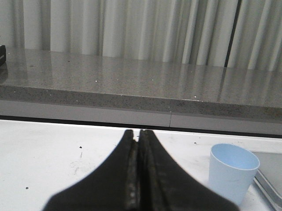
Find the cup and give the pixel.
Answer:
(232, 172)

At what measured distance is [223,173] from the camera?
0.340 metres

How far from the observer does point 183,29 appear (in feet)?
3.325

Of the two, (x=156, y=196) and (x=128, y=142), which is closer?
(x=156, y=196)

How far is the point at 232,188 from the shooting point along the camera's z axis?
342mm

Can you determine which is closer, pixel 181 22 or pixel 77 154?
pixel 77 154

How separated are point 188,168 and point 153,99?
0.196m

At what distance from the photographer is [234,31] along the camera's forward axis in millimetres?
1026

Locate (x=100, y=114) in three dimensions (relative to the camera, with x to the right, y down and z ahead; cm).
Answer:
(-11.1, 5.2, 59.3)

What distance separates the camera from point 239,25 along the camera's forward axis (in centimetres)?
100.8

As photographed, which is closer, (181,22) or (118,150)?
(118,150)

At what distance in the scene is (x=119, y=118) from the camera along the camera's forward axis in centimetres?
60.0

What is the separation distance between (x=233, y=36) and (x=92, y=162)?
90.3 centimetres

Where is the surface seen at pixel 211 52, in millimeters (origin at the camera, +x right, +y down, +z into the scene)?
(350, -213, 1079)

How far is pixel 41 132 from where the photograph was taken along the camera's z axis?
534 millimetres

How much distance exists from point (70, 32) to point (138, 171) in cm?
105.6

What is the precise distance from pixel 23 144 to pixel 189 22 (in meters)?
0.830

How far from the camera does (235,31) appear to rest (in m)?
1.021
